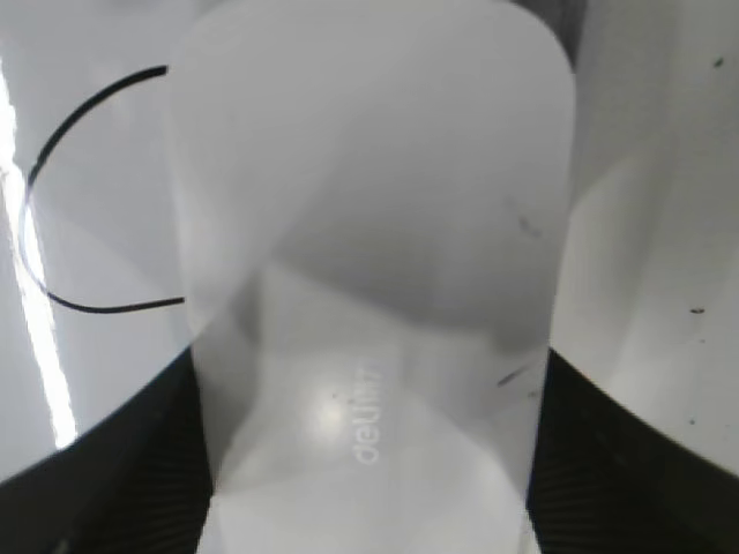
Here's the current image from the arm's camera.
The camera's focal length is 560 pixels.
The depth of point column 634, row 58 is 0.121 meters.
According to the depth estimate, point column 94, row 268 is 0.136 meters from the camera.
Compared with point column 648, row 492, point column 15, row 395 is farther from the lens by 0.084 meters.
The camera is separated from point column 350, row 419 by 0.097 meters.
